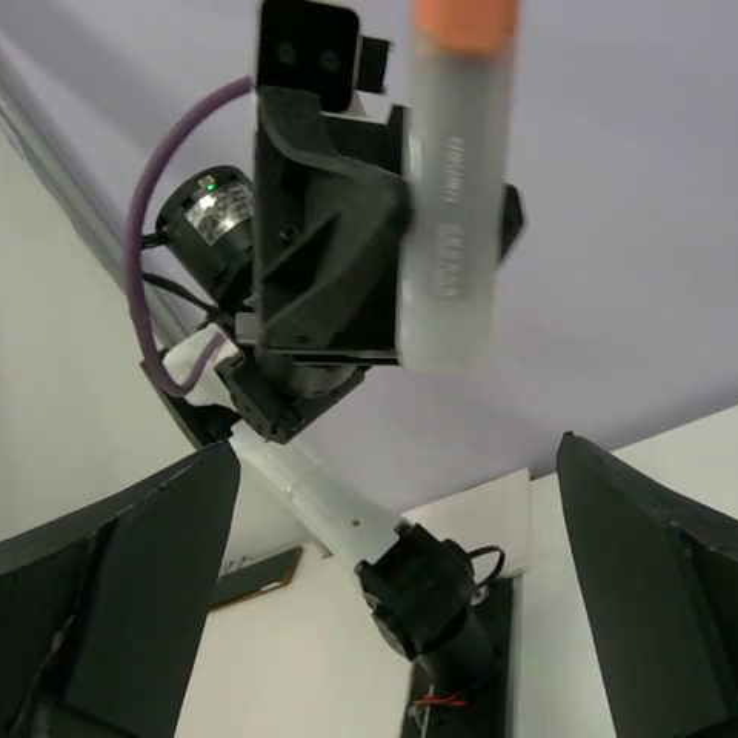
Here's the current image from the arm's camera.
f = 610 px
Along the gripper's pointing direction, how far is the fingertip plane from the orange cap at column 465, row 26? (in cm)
5.8
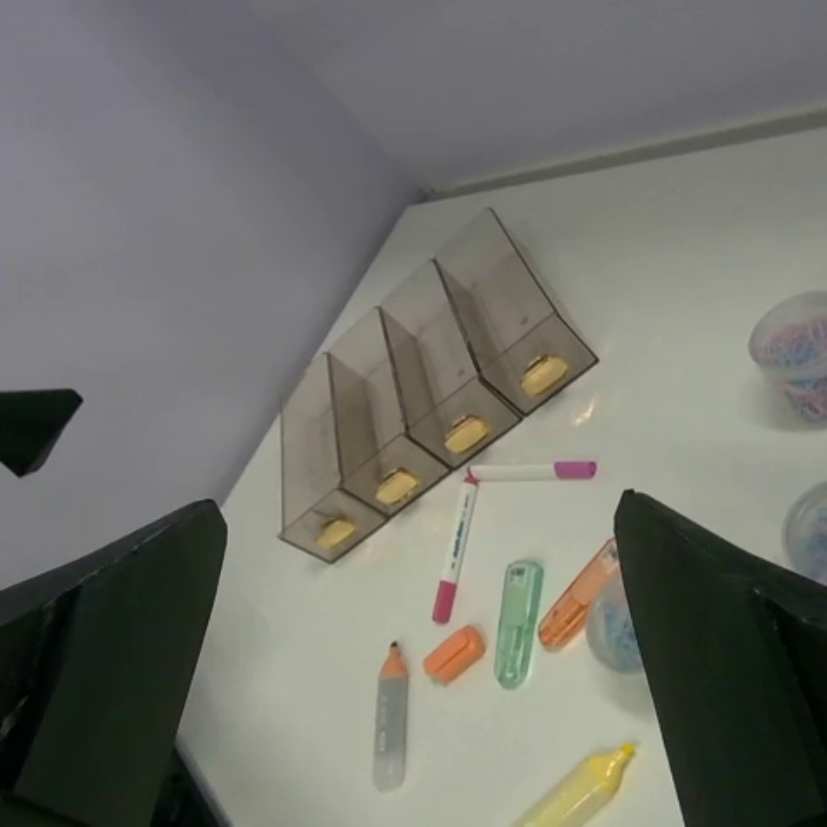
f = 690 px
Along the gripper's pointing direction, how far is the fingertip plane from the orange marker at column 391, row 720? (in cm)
6.9
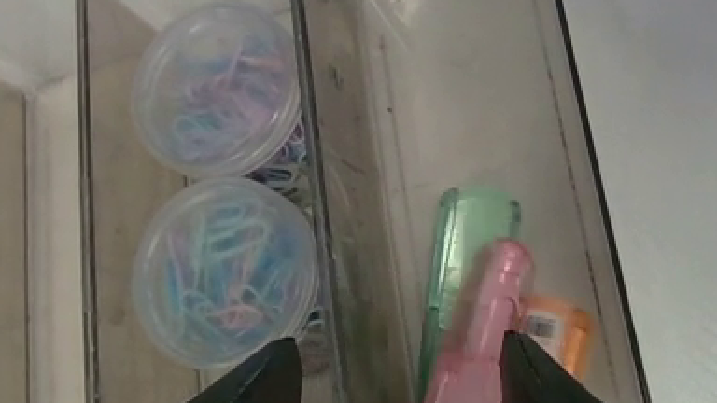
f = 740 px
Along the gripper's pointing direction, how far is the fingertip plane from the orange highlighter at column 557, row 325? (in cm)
5.0
